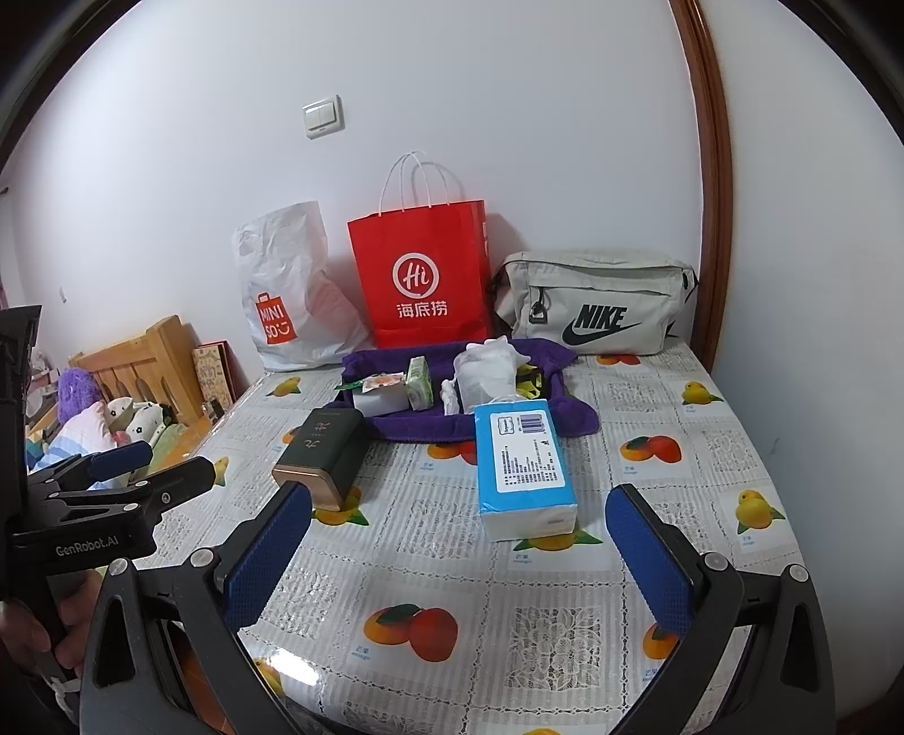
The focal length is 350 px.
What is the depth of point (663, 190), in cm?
54.4
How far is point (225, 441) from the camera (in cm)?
49.9
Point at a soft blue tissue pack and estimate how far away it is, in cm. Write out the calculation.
Position in the image: (523, 467)
Endpoints: (477, 473), (566, 467)
Apparent size = √((566 - 477)² + (473 - 467)²) = 89 px
Real size ≈ 8.7 cm
Depth = focal length · real size / apparent size = 350 · 8.7 / 89 = 34.2 cm
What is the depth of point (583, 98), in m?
0.473
